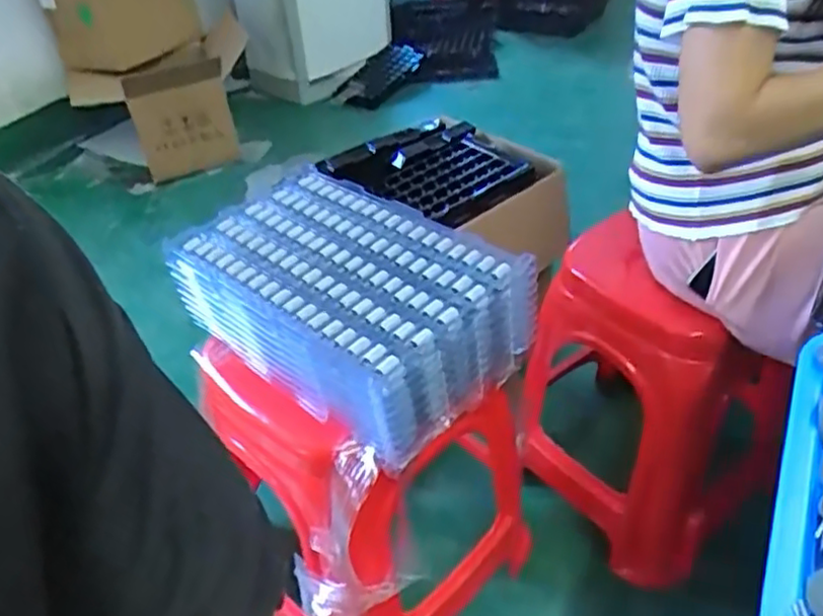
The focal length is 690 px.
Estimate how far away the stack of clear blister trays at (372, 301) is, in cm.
79.1
